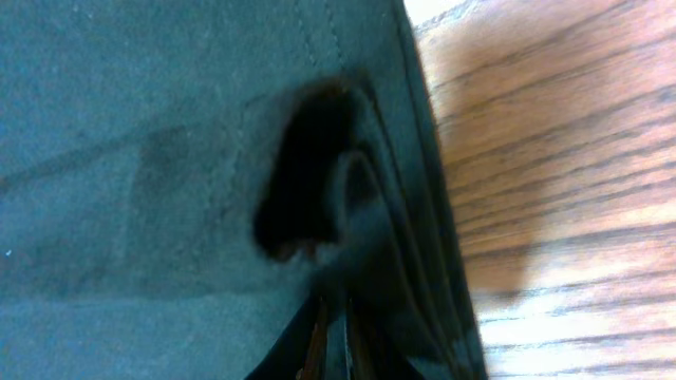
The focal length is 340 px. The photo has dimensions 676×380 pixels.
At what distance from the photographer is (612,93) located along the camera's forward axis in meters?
0.07

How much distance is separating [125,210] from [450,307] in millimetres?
96

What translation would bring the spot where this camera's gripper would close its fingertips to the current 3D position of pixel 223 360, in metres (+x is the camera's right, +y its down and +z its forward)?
(-0.037, 0.022, 0.018)

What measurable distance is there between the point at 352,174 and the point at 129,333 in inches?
3.92

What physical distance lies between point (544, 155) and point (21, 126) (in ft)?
0.47

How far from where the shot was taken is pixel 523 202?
7.8 cm

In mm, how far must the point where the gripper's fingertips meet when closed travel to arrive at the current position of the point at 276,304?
17

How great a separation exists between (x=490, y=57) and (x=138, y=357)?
0.14 metres

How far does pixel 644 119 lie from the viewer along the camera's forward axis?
0.07 metres

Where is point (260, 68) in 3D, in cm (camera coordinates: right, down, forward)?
(-1.7, -2.8, 8.0)

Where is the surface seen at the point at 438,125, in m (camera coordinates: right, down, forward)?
(0.023, -0.014, 0.077)

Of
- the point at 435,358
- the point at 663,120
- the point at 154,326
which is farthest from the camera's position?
the point at 154,326

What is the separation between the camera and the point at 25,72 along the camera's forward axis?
0.10 metres

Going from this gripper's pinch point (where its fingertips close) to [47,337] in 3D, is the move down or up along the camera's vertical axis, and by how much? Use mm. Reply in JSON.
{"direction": "down", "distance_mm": 21}

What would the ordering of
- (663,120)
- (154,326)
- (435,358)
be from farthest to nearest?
(154,326), (435,358), (663,120)

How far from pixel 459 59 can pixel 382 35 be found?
1.7 centimetres

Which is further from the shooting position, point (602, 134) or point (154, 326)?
point (154, 326)

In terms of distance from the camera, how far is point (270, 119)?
0.271 feet

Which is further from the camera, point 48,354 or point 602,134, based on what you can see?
point 48,354

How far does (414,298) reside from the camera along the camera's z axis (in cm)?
8.9

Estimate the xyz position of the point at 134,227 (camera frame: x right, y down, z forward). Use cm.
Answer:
(-6.0, 1.2, 10.1)

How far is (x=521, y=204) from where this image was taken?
0.256 feet

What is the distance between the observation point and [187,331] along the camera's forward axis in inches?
4.39

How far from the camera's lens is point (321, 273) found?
91mm

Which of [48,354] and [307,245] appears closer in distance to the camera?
[307,245]

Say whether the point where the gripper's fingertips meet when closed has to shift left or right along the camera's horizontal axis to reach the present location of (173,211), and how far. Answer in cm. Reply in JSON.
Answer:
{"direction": "left", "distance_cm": 4.5}

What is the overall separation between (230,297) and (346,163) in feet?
0.18
